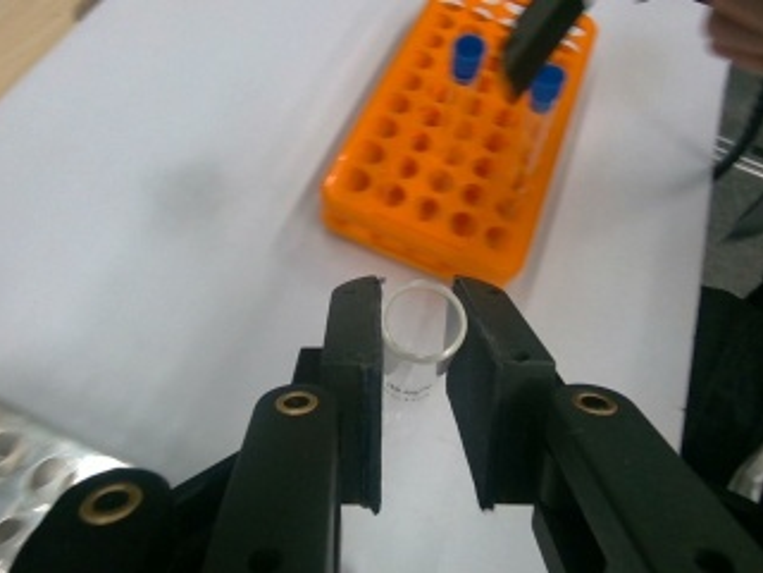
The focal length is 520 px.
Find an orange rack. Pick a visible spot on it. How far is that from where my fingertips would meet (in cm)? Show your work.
Where the fingertips would meet: at (414, 316), depth ≈ 11.2 cm
Orange rack: at (423, 168), depth ≈ 31.0 cm
Ahead = object depth − fingertip depth = 31.0 − 11.2 = 19.8 cm
Right of the fingertips ≈ 2.4 cm
Down from the fingertips ≈ -7.7 cm
Straight-line distance = √(ahead² + right² + down²) = √(19.8² + 2.4² + (-7.7)²) = 21.4 cm
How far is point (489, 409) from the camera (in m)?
0.079
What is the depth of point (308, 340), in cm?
30.9
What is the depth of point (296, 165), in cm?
36.2
